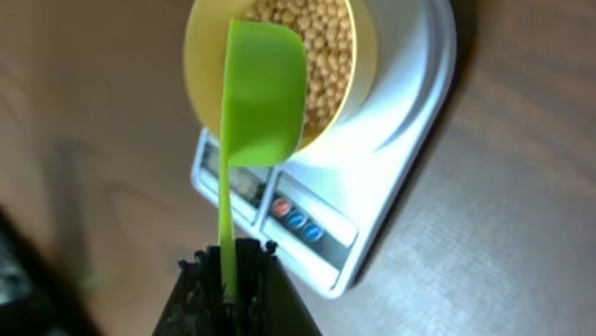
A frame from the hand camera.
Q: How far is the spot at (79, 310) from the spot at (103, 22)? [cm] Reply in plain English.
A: About 33.3 centimetres, straight-line.
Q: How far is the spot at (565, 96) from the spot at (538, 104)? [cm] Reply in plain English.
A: About 1.3 centimetres, straight-line.
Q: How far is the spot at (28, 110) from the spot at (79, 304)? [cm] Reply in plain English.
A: About 25.0 centimetres, straight-line.
